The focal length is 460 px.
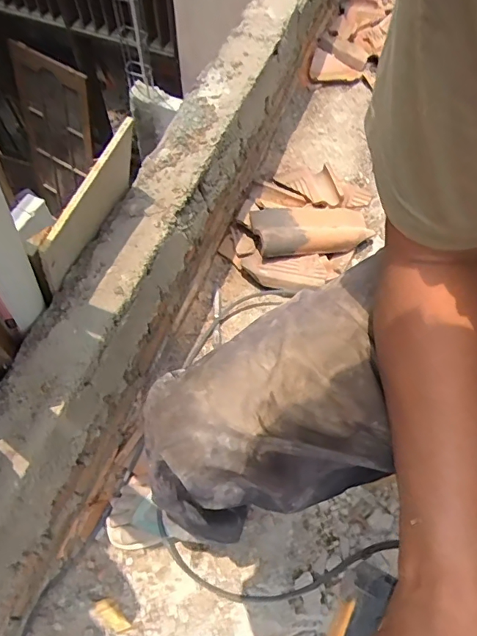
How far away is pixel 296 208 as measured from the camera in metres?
1.115

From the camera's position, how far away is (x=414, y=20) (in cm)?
21.7

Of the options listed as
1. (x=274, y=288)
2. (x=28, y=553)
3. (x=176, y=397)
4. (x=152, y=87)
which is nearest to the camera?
(x=176, y=397)

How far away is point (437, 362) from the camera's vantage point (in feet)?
0.998

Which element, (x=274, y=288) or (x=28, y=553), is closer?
(x=28, y=553)

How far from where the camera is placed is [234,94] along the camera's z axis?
88.5 cm

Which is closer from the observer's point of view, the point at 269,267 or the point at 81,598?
the point at 81,598

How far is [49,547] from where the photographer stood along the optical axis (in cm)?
71.8

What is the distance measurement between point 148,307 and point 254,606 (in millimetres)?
541

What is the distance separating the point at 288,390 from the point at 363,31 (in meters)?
1.497

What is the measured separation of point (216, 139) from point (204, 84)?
144mm

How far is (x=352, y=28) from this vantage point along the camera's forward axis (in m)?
1.454

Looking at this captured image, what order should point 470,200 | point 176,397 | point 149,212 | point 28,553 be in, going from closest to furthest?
point 470,200, point 176,397, point 28,553, point 149,212

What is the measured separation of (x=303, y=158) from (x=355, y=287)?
95.0 cm

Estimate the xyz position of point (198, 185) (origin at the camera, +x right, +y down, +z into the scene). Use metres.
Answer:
(-0.070, -0.231, 0.801)

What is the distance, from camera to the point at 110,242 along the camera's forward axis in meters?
0.727

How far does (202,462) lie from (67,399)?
11.76 inches

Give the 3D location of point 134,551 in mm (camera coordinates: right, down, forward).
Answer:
(-185, 416, 820)

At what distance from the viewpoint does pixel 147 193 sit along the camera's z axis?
2.532 feet

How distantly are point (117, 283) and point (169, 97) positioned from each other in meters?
1.996

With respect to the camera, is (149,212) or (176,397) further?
(149,212)

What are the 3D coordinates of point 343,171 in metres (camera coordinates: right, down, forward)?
(0.284, -0.395, 1.240)

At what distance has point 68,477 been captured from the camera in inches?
26.20
